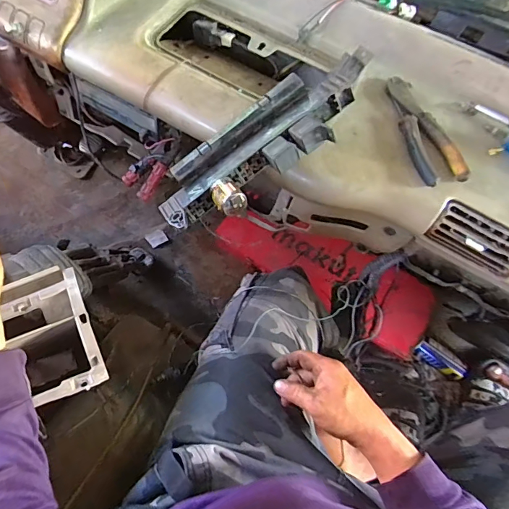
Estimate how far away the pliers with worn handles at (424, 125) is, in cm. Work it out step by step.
Endpoints: (389, 78), (466, 180)
True size ≈ 16.4 cm
Size in the image = √((466 - 389)² + (180 - 78)²) = 128 px
Focal length ≈ 420 px
Depth = focal length · true size / size in the image = 420 · 16.4 / 128 = 53.8 cm
